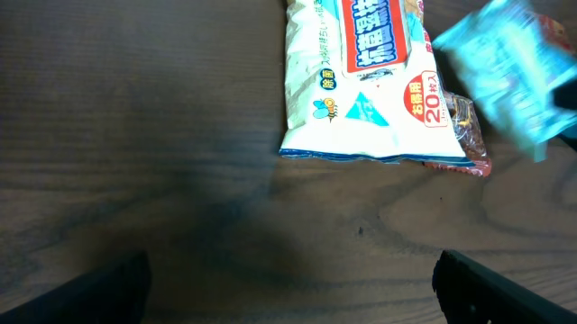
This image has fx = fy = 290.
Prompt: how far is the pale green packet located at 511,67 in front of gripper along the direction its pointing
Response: roughly 15.9 centimeters

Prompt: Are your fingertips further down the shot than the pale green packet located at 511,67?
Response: yes

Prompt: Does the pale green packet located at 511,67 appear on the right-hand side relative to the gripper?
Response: yes

